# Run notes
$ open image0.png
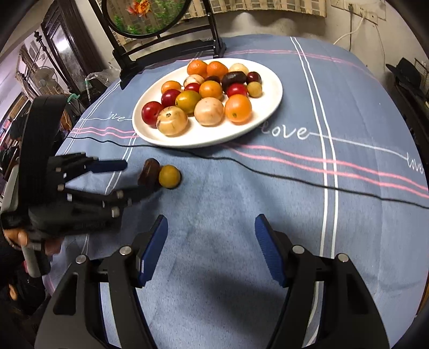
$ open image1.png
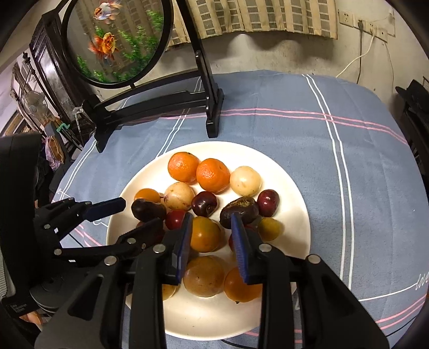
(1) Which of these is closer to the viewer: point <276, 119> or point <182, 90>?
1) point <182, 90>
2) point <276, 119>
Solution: 2
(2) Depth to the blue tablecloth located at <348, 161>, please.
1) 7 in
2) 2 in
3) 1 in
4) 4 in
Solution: 1
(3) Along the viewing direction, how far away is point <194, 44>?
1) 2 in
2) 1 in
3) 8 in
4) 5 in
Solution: 3
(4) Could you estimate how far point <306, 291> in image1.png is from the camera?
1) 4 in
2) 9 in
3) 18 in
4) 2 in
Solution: 4
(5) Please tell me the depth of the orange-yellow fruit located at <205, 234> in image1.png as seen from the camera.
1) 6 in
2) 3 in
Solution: 1
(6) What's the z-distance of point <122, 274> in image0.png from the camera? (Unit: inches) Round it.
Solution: 2 in.
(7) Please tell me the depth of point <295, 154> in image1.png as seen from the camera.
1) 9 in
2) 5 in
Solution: 1
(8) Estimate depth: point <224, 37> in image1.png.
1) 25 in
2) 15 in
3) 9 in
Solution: 1
